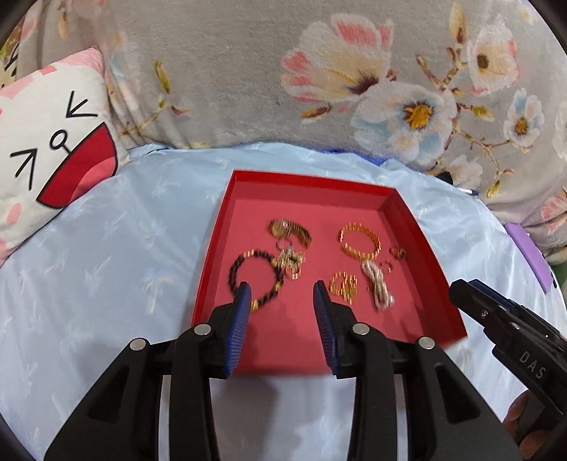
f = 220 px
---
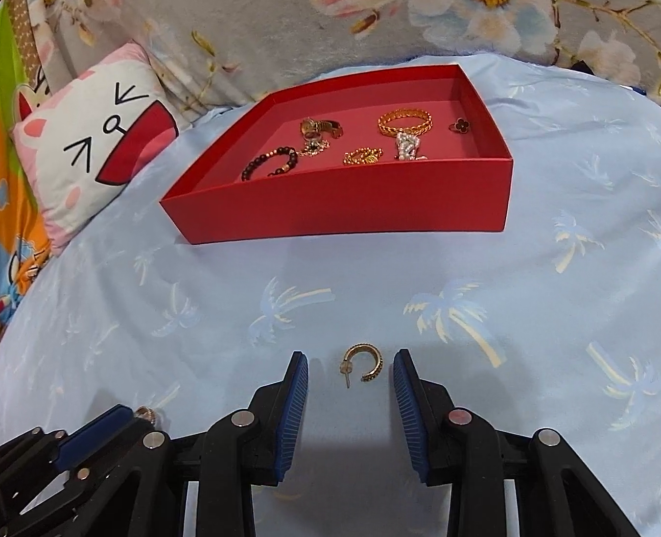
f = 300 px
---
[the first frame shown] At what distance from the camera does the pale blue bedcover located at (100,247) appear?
21.8 cm

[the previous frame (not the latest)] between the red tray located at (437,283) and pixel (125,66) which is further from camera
pixel (125,66)

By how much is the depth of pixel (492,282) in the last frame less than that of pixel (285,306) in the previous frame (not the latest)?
7.1 cm

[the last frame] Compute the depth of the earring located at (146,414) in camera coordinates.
12.6 cm

